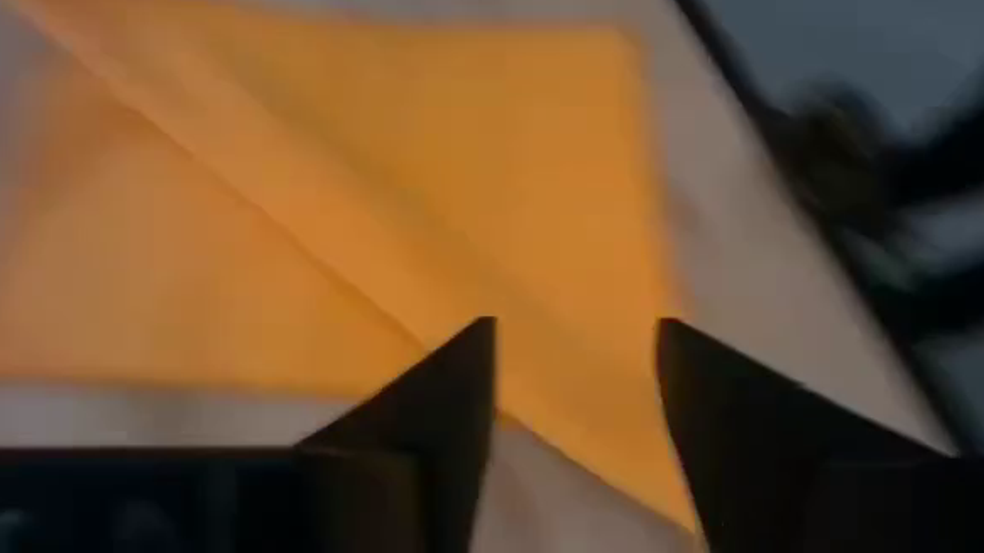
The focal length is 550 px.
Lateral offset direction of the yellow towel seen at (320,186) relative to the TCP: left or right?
Left!

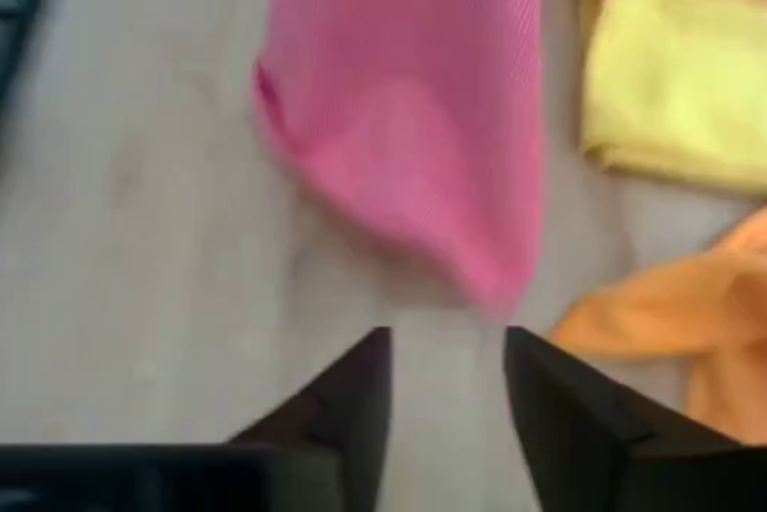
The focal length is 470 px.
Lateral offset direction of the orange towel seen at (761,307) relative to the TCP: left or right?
Right!

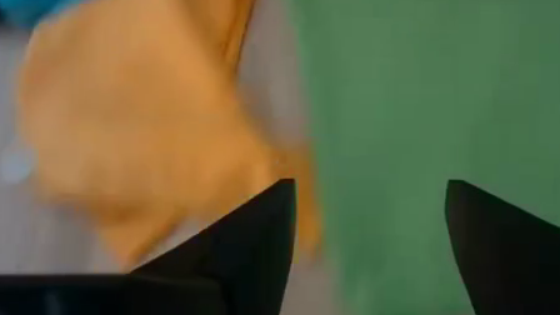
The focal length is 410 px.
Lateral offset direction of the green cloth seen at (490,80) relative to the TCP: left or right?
Right!

